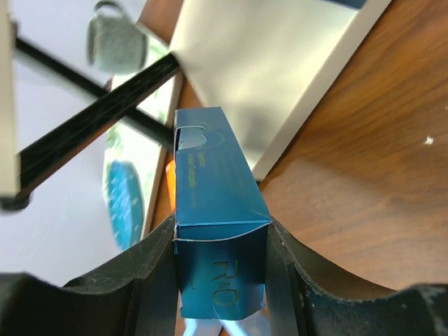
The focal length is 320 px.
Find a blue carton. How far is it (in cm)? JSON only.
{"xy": [222, 216], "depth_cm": 12.2}
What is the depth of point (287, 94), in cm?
25.4
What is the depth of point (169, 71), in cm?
39.3
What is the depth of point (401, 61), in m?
0.204
